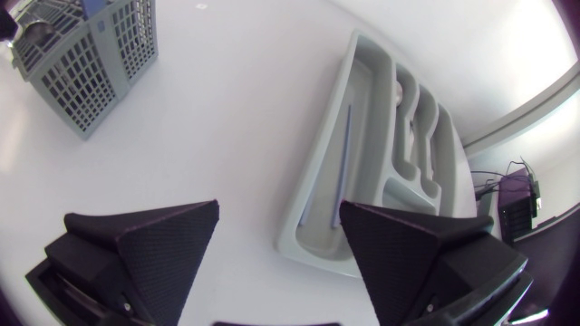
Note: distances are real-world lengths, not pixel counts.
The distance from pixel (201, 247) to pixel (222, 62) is two hundred thirty-two millimetres.
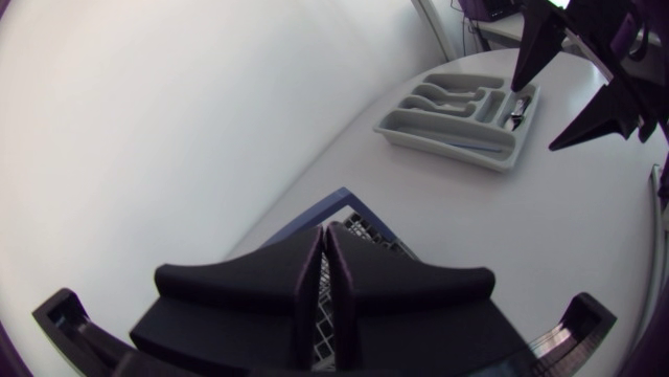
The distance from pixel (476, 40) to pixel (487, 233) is one thousand three hundred ten millimetres.
